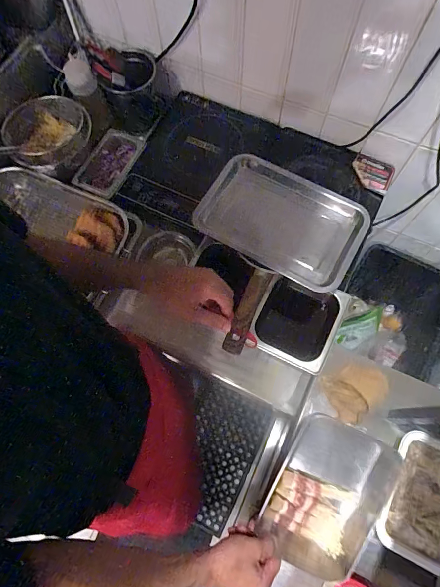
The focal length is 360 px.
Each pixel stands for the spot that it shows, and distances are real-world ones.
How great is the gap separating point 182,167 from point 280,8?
369 mm

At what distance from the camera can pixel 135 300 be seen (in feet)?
2.549

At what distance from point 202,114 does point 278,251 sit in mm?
489

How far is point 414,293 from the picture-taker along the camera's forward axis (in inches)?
46.88

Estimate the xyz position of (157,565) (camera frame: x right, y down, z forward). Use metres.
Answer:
(-0.081, 0.353, 0.460)

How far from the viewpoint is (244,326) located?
0.644 m

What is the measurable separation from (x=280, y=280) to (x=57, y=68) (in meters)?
0.732

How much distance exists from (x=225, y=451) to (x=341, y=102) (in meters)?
0.870

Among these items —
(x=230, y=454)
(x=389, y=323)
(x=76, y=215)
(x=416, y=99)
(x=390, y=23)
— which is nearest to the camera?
(x=390, y=23)

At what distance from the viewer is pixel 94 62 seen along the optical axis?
861mm

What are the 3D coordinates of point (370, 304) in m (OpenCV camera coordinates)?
(0.558, 0.041, 1.316)

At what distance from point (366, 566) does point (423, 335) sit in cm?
83.1

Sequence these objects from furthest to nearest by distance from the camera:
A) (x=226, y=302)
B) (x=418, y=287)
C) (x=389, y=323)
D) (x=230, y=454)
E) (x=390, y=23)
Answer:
(x=389, y=323), (x=418, y=287), (x=230, y=454), (x=390, y=23), (x=226, y=302)

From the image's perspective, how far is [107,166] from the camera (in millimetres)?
885

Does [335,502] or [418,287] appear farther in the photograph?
[418,287]

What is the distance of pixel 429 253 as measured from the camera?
1.047m

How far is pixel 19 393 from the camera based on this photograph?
1.807 feet

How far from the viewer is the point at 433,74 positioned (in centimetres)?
62.6

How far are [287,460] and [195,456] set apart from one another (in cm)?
38.5

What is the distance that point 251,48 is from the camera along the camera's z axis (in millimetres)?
781

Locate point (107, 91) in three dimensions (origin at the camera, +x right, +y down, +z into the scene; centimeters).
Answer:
(-27.8, -49.7, 87.3)

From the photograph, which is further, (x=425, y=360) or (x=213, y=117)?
(x=425, y=360)

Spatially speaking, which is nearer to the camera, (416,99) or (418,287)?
(416,99)
